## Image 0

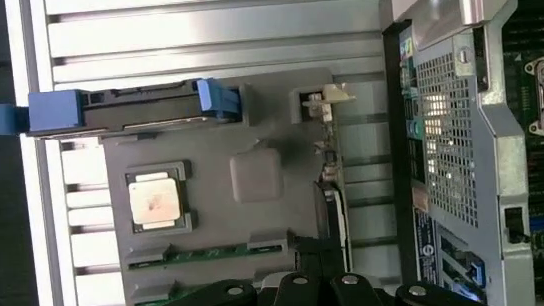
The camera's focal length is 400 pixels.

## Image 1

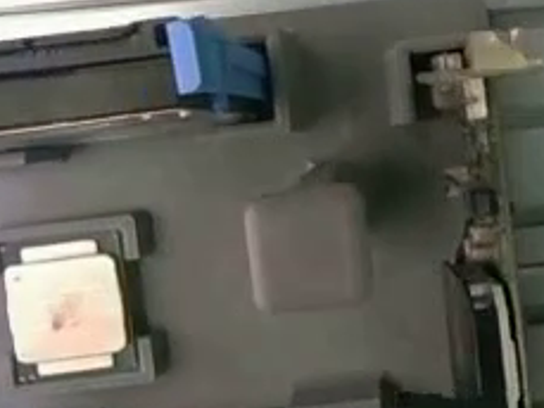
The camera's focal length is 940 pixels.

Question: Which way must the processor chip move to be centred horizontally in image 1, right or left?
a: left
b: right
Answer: b

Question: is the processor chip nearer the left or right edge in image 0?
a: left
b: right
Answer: a

